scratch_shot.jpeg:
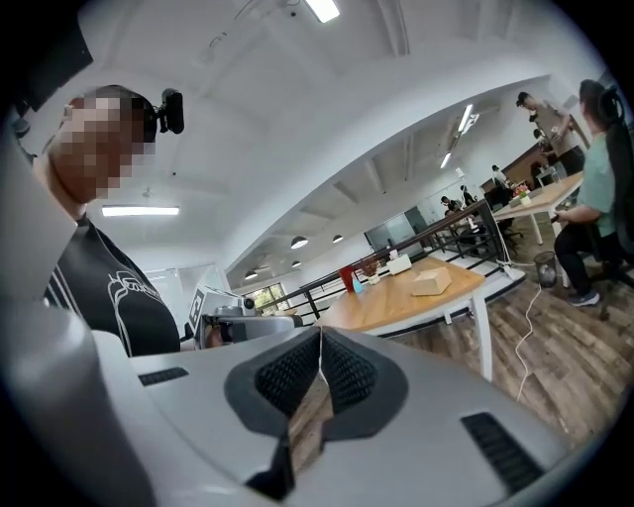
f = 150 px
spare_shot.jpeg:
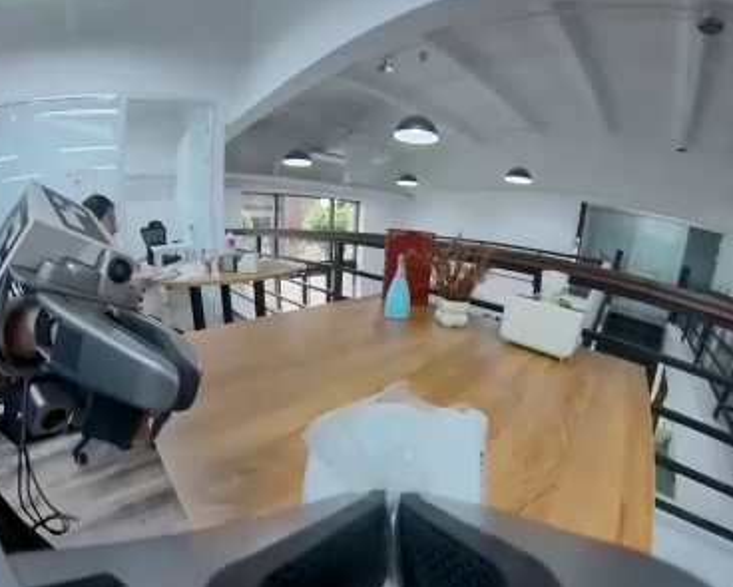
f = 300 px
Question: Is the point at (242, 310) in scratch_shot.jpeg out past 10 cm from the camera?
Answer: yes

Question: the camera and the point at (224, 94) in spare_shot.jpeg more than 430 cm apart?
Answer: no

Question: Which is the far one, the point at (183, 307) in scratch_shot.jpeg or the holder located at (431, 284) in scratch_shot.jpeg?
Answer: the point at (183, 307) in scratch_shot.jpeg

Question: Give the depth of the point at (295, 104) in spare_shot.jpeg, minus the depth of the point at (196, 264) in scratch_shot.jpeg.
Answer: 221 cm

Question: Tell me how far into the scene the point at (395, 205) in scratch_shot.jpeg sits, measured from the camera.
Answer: 649 cm

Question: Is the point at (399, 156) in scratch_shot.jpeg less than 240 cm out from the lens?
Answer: no

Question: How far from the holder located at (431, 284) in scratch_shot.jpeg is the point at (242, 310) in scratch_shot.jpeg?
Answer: 70 cm

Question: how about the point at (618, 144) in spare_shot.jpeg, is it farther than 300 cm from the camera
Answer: yes

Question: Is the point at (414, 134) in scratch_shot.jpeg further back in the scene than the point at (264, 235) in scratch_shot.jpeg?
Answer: yes

